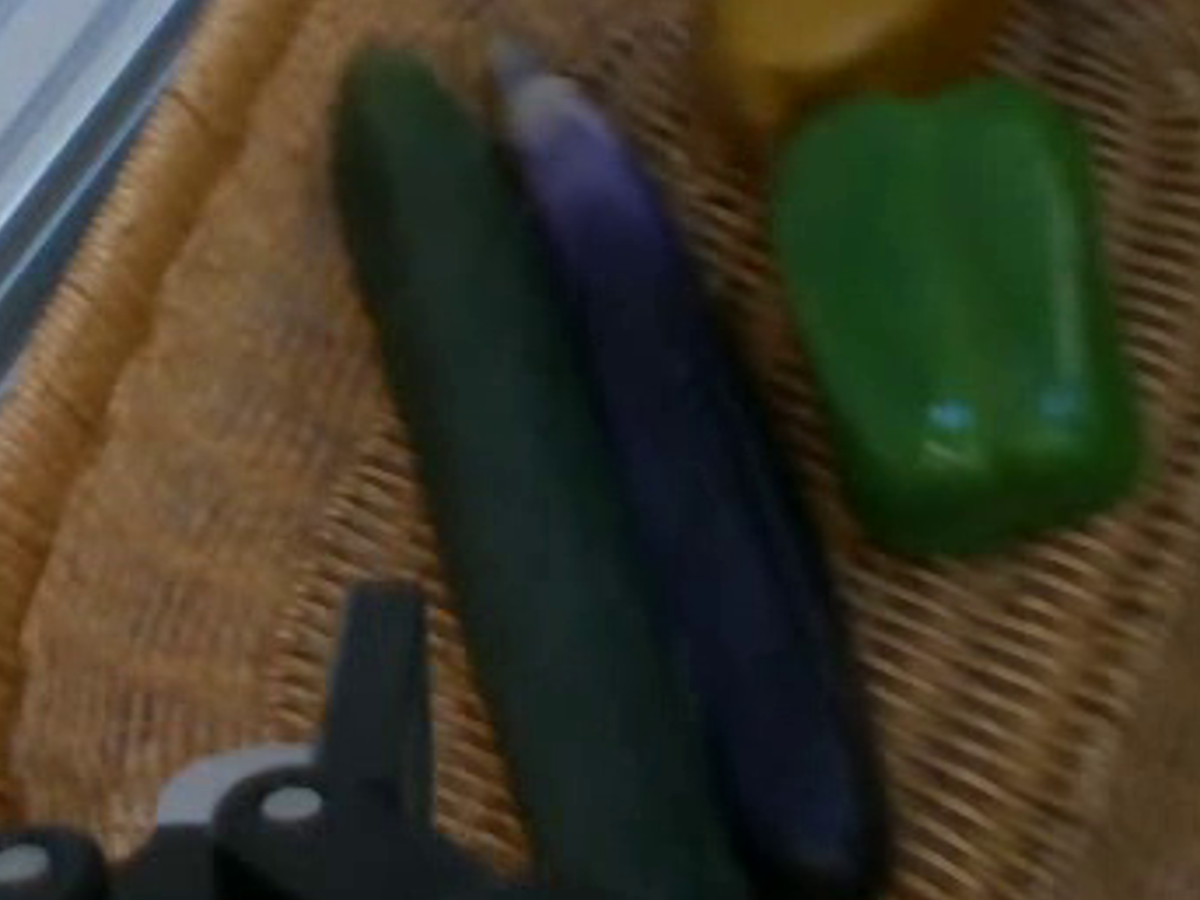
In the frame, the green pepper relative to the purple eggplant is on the right.
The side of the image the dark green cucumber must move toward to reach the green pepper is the right.
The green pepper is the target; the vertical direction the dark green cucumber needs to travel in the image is up.
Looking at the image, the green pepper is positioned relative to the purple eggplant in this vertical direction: up.
